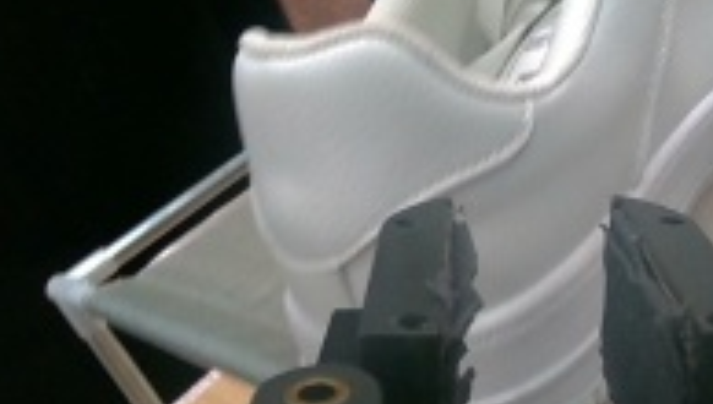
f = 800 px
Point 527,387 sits 6 in from the camera.
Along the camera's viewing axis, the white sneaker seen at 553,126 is 6 in out.
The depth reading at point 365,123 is 6 in.
